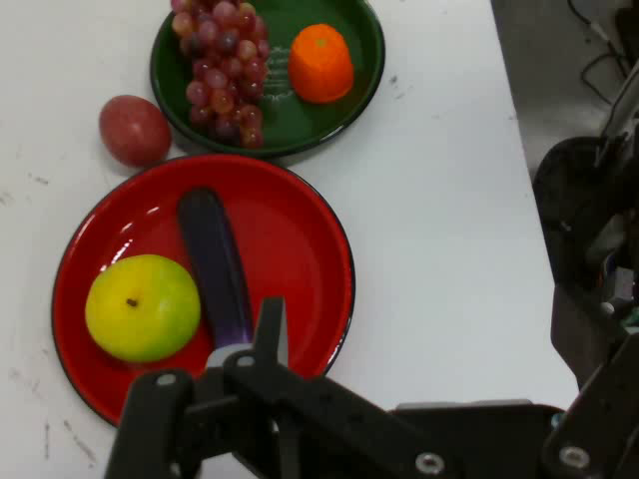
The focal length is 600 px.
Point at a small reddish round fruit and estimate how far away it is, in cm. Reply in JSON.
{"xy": [134, 130], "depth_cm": 50.9}
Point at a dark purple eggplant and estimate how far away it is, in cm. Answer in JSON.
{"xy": [212, 253], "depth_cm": 47.2}
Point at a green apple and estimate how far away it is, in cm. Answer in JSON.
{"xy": [142, 306], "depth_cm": 43.3}
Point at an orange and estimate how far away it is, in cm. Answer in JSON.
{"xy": [321, 62], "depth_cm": 53.6}
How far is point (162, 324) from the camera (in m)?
0.434
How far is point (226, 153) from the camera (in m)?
0.519
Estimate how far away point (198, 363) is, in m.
0.465
